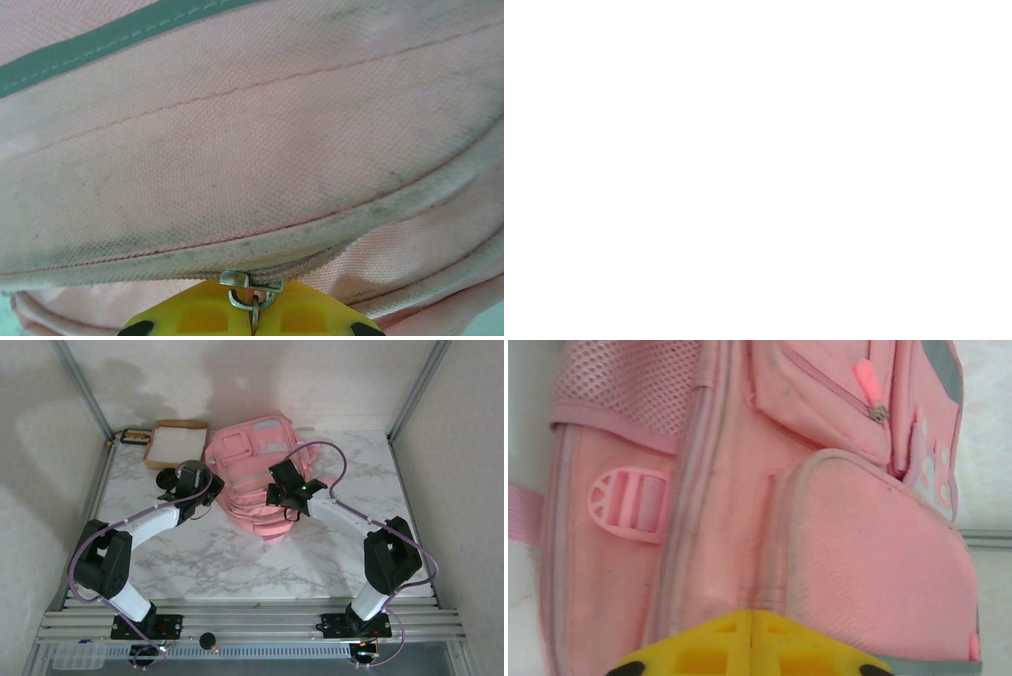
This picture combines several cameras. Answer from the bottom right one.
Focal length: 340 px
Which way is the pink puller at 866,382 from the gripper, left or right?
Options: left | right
right
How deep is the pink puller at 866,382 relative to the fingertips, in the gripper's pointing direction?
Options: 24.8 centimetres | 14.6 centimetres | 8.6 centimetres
14.6 centimetres
